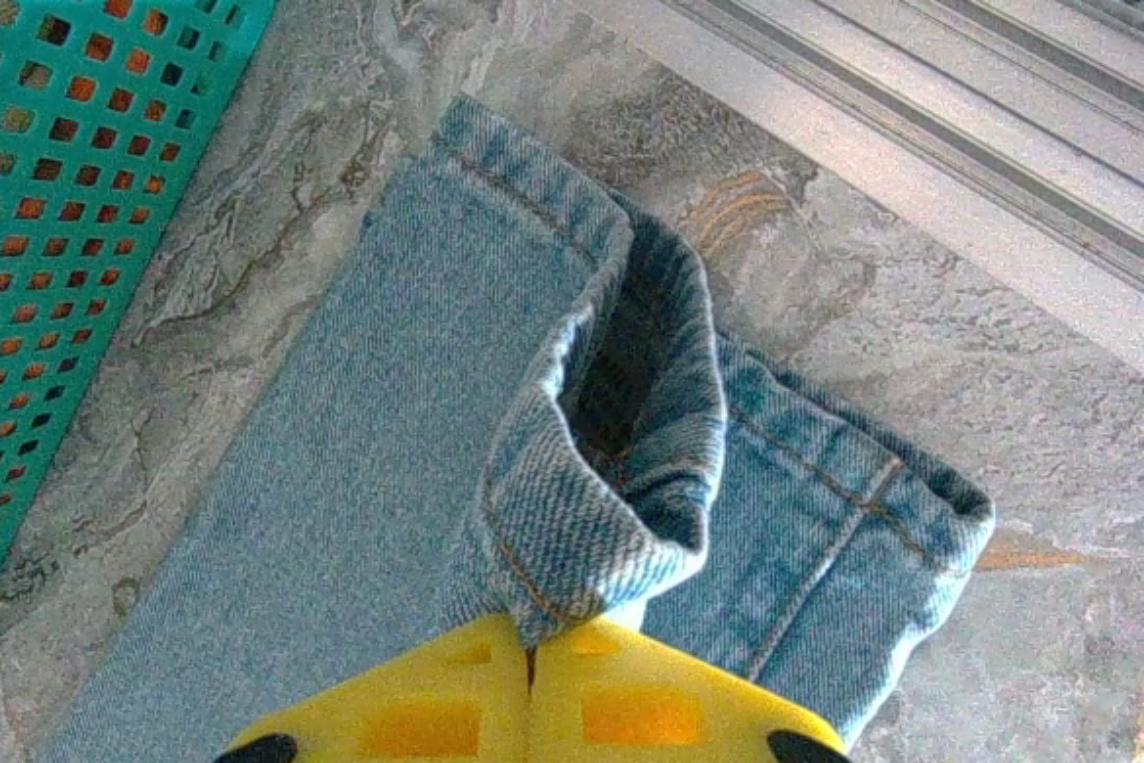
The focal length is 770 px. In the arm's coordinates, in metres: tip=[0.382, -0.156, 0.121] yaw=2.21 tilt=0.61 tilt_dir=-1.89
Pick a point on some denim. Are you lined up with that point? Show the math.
Denim: at (742, 521)
Where the gripper would land if lowered vertically: (683, 517)
Gap right in the image ≈ 0.017 m
Gap up in the image ≈ 0.002 m
Image right, in the arm's axes = (cos(yaw), sin(yaw)) = (cos(2.21), sin(2.21)) = (-0.597, 0.803)
Image up, in the arm's axes = (-sin(yaw), cos(yaw)) = (-0.803, -0.597)
Move = gap right · image right + gap up · image up = 0.017 · (-0.597, 0.803) + 0.002 · (-0.803, -0.597) = (-0.012, 0.012) m
New position = tip + move = (0.382, -0.156) + (-0.012, 0.012) = (0.370, -0.144) m
Length of the move = √((-0.012)² + 0.012²) = 0.017 m
Lined up (within 0.02 m)? 0.017 < 0.02, so yes
